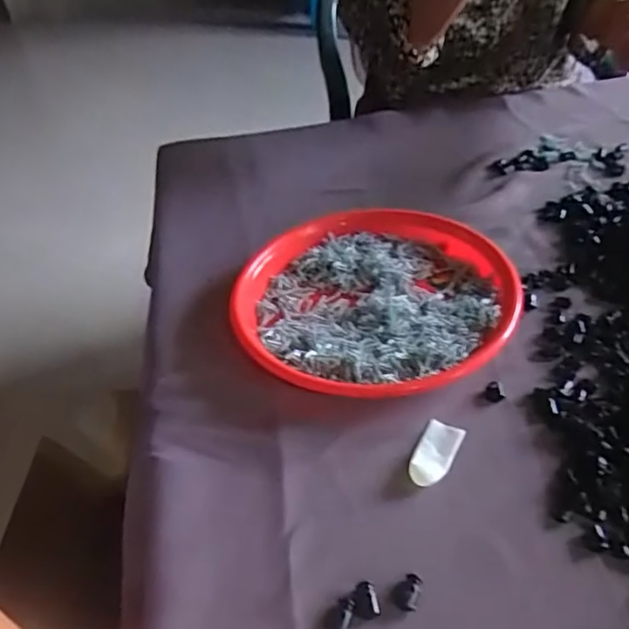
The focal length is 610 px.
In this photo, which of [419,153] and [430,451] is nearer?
[430,451]

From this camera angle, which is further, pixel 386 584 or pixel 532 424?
pixel 532 424

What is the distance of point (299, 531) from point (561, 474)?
0.177 meters

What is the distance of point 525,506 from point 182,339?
1.038 feet

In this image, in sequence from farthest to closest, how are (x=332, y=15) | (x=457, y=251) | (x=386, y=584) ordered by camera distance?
(x=332, y=15)
(x=457, y=251)
(x=386, y=584)

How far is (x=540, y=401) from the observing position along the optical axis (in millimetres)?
437

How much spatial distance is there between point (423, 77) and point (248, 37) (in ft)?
5.653

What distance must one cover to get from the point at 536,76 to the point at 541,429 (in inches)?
22.08

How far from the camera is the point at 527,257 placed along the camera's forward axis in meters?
0.575

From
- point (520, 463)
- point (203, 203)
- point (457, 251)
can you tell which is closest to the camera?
point (520, 463)

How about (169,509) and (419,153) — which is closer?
(169,509)

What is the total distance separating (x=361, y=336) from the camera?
19.58 inches

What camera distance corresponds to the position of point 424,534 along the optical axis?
37.4 centimetres

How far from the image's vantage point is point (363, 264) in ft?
1.861

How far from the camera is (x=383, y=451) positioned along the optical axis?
42.7 centimetres

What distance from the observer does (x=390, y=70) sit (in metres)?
0.710

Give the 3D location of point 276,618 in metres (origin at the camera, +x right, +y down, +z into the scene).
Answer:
(-0.022, 0.176, 0.342)

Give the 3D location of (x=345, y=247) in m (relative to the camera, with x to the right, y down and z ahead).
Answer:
(0.031, -0.063, 0.591)

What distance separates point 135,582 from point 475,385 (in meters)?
0.270

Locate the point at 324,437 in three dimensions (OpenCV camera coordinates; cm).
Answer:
(0.8, 9.1, 44.2)

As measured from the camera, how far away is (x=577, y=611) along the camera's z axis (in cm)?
32.4

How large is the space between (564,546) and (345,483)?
147 mm

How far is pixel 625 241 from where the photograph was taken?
1.781ft
